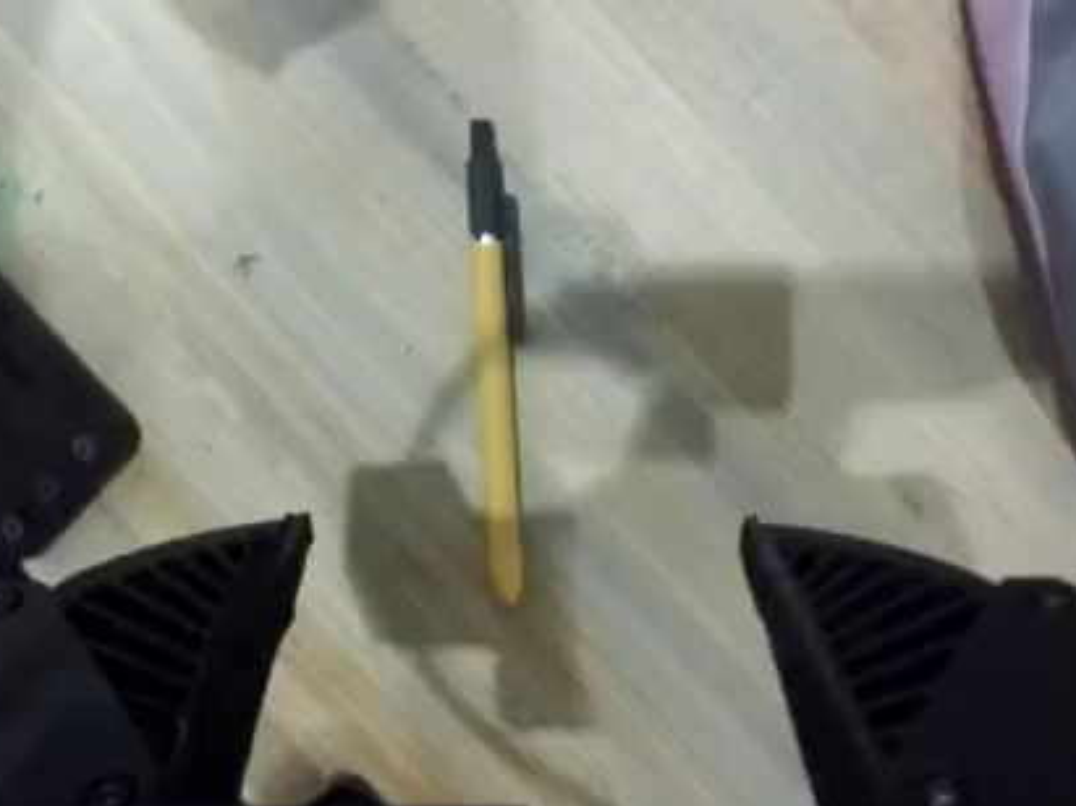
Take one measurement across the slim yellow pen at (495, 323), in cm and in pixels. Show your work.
Actual span ≈ 14.8 cm
Opposite edges: (487, 123), (507, 604)
Span in pixels = √((507 − 487)² + (604 − 123)²) = 481 px
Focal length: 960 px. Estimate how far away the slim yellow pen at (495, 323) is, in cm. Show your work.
Depth = focal length × actual span ÷ span in pixels = 960 × 14.8 ÷ 481 = 29.5 cm
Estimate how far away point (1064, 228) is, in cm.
23.4
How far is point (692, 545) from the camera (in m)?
0.298
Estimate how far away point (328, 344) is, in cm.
30.7
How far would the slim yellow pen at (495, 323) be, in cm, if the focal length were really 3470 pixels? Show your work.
Depth = focal length × actual span ÷ span in pixels = 3470 × 14.8 ÷ 481 = 106.8 cm
